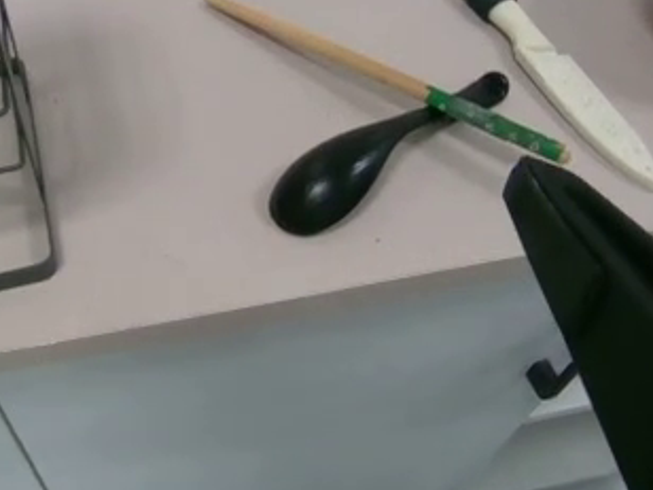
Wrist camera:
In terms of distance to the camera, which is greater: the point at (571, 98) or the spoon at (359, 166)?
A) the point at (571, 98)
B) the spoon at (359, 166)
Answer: A
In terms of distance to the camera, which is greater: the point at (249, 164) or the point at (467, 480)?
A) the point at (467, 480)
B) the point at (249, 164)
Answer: A
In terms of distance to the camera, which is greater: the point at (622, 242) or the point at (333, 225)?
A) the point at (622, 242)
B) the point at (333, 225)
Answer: B
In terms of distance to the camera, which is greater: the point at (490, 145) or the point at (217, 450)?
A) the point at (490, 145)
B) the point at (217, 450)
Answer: B
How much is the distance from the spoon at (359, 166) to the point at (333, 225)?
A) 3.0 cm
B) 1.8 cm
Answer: A
